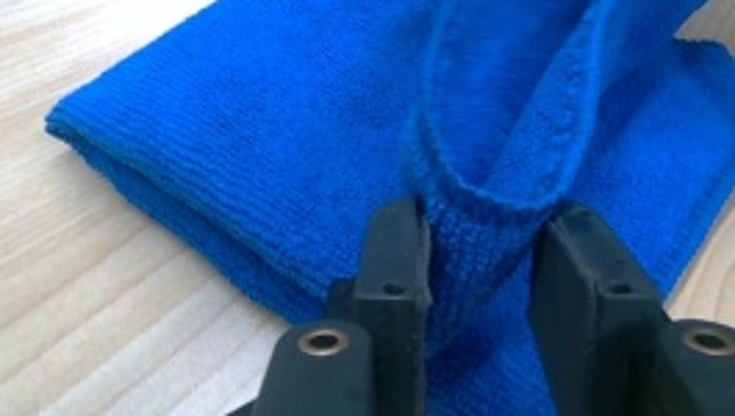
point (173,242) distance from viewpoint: 0.15 meters.
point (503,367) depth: 0.11 meters.
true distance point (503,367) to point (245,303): 0.06 meters.
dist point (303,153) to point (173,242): 0.04 meters.
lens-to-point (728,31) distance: 0.22 meters.
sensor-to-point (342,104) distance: 0.16 meters.
